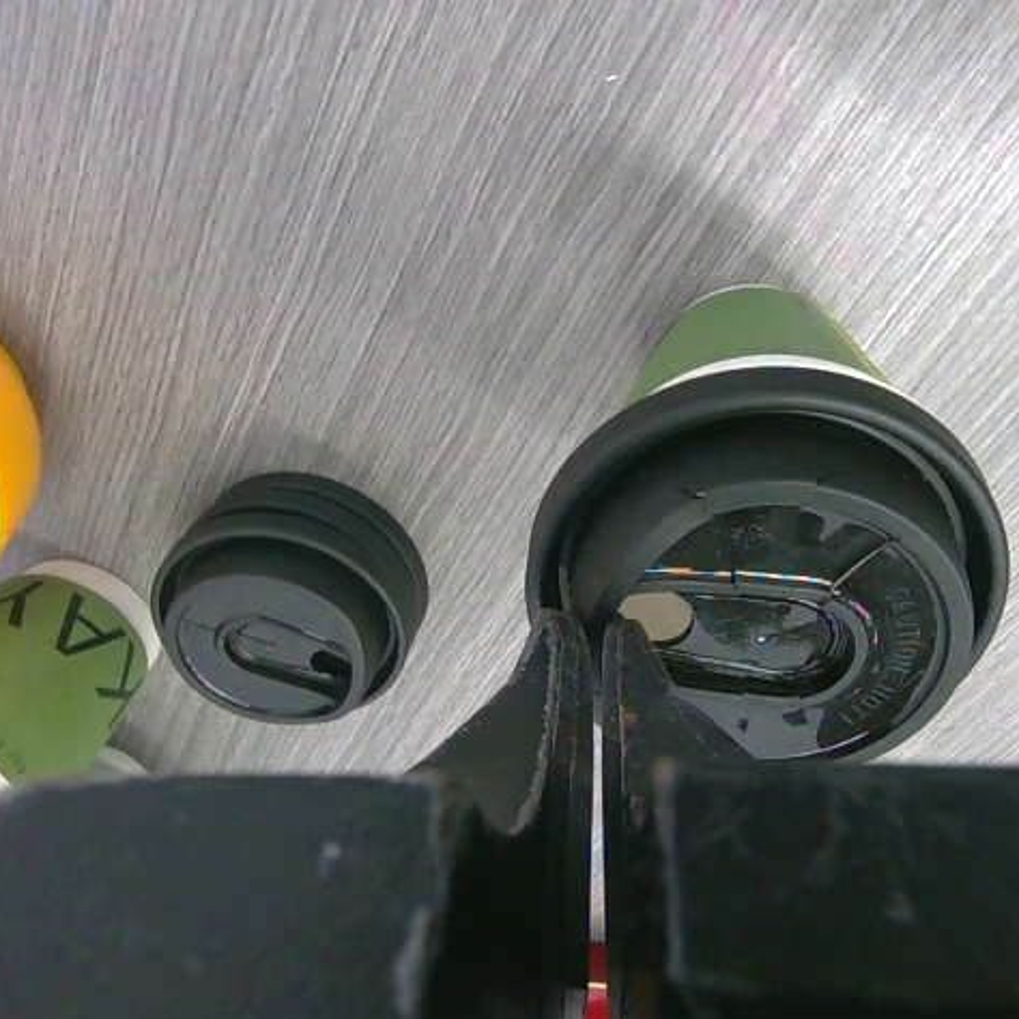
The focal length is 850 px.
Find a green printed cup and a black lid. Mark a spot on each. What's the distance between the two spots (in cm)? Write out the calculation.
Green printed cup: pixel (35, 671), depth ≈ 28.1 cm
Black lid: pixel (293, 592), depth ≈ 27.1 cm
Difference across the image ≈ 9.6 cm
Depth difference = 28.1 - 27.1 = 1.0 cm
Distance = sqrt(difference across the image^2 + depth difference^2) = sqrt(9.6^2 + 1.0^2) = 9.7 cm
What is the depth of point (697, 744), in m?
0.086
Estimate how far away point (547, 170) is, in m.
0.243
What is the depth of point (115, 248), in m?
0.266
